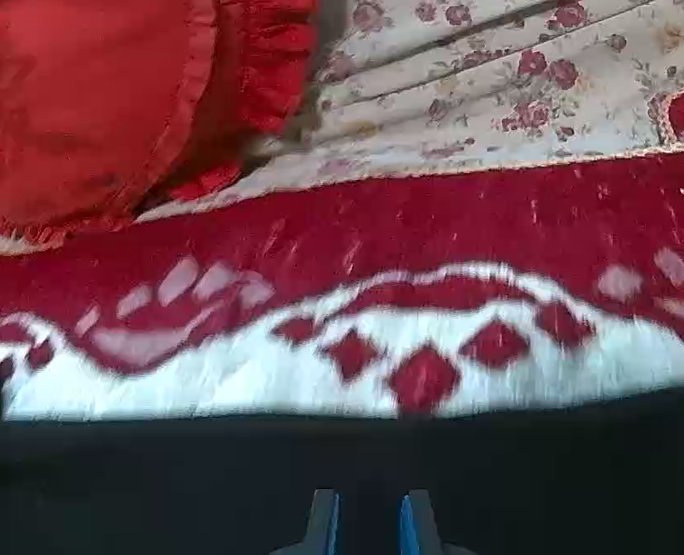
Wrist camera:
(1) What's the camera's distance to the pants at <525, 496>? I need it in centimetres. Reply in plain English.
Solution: The pants at <525, 496> sits 12.9 centimetres from the camera.
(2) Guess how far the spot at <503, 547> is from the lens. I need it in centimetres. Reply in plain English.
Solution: The estimated depth of the spot at <503, 547> from the camera is 12.0 centimetres.
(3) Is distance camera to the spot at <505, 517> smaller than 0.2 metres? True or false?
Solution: True.
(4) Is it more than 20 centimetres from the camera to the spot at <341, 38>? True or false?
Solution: True.
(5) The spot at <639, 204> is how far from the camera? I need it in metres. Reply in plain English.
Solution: Seen from the camera, the spot at <639, 204> lies at a depth of 0.221 metres.
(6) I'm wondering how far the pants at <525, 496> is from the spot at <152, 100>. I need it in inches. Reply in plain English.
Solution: Going straight from the spot at <152, 100> to the pants at <525, 496> covers 13.2 inches.
